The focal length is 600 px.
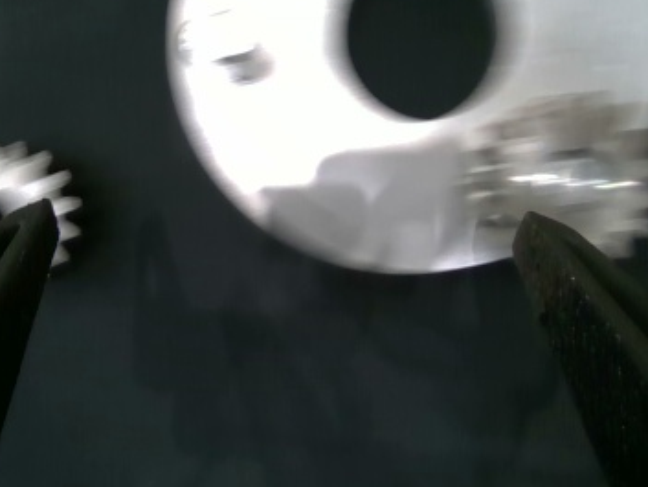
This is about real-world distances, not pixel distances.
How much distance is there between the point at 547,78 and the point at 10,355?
0.503 feet

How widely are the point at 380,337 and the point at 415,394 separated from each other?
0.069 feet

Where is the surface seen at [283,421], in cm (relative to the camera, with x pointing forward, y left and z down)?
(19.1, 1.4, 5.7)

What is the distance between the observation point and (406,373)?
19.0 cm

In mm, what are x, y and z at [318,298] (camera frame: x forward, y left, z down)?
(188, 2, 17)

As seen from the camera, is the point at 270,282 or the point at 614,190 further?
the point at 270,282

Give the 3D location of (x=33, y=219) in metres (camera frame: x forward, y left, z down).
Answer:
(0.107, 0.055, -0.005)

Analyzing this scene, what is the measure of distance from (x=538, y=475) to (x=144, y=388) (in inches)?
4.99

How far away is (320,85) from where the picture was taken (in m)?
0.17

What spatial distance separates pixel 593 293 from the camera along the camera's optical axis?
104mm

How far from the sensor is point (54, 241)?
0.12 metres

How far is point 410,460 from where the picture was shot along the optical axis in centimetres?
19.3

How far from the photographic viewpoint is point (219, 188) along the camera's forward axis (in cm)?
18.3

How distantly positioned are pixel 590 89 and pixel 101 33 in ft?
0.47

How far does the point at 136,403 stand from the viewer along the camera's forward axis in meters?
0.19

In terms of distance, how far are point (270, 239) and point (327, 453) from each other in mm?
71

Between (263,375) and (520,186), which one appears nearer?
(520,186)

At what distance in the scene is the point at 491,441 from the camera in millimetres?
193

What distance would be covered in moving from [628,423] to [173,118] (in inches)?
5.59

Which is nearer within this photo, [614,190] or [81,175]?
[614,190]

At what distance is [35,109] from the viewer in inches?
7.11
